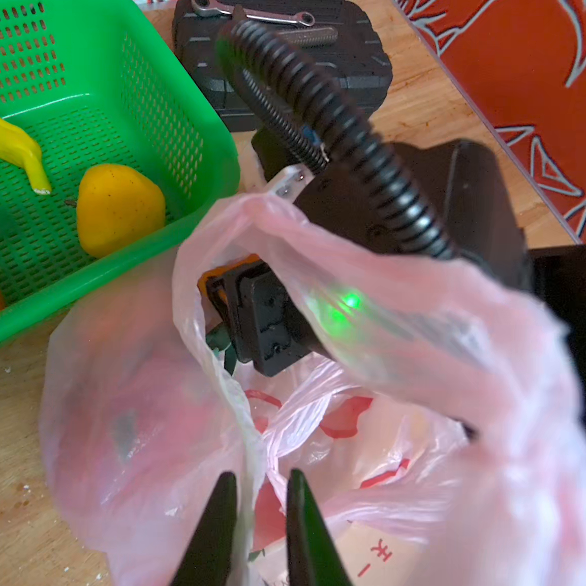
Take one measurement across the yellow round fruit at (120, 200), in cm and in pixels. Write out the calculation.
Actual size ~ 6.5 cm
Endpoints: (77, 221), (155, 184)
Size in pixels = sqrt((155 - 77)**2 + (221 - 184)**2) = 86 px
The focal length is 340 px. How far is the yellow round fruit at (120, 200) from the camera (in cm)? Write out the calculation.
Depth = focal length * actual size / size in pixels = 340 * 6.5 / 86 = 25.7 cm
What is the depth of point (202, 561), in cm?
6.3
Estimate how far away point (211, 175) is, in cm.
29.2
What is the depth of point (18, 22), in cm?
30.0
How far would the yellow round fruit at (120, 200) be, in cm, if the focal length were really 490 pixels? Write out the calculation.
Depth = focal length * actual size / size in pixels = 490 * 6.5 / 86 = 37.0 cm
